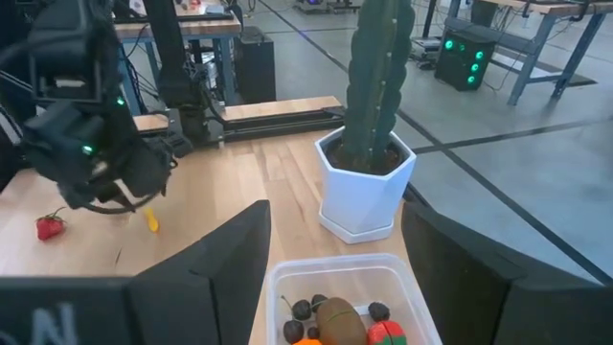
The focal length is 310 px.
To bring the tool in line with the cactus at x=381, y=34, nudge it right.
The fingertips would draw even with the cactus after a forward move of 27.1 centimetres.
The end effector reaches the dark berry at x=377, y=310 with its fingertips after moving 7.6 centimetres right, 23.0 centimetres down and 19.4 centimetres forward.
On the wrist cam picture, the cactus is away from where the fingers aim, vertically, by 7.6 centimetres up.
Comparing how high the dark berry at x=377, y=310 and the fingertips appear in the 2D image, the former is lower.
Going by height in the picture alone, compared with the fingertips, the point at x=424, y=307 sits lower.
